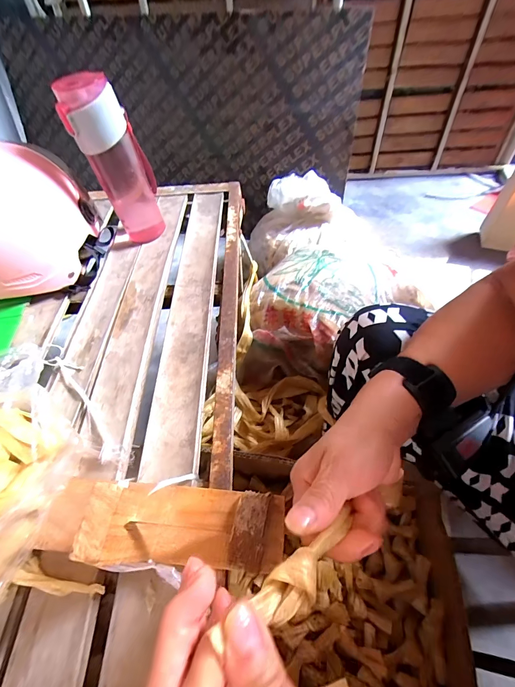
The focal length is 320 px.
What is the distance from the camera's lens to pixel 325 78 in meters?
0.992

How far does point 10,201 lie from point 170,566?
1.505ft

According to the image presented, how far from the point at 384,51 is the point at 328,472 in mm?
1833

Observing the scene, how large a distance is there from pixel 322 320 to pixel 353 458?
1.242ft

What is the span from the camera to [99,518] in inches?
7.54

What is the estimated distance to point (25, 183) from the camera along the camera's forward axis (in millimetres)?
419

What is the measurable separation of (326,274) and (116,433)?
0.498 meters

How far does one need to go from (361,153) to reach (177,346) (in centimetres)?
163.1

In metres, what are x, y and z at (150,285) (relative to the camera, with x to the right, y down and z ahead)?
(-0.162, -0.087, 0.486)

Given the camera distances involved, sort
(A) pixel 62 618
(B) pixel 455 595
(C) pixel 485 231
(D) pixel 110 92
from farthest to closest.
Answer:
(C) pixel 485 231, (D) pixel 110 92, (B) pixel 455 595, (A) pixel 62 618

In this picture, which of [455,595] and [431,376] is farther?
[455,595]

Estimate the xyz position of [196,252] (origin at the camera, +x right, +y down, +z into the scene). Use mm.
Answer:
(-102, -154, 540)

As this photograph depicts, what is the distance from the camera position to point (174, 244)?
1.813 feet

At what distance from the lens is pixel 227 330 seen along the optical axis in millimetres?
434

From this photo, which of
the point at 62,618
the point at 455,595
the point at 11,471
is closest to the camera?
the point at 62,618

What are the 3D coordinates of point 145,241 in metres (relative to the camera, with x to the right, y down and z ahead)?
(-0.197, -0.180, 0.564)

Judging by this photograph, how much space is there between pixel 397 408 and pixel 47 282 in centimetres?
48.5

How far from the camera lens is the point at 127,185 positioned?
1.620ft

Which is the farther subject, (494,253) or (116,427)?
(494,253)

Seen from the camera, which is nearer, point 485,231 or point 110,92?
point 110,92

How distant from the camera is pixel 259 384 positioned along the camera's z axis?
0.699 m

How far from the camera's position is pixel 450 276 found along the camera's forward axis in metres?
1.148

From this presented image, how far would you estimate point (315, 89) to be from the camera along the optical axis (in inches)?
39.55
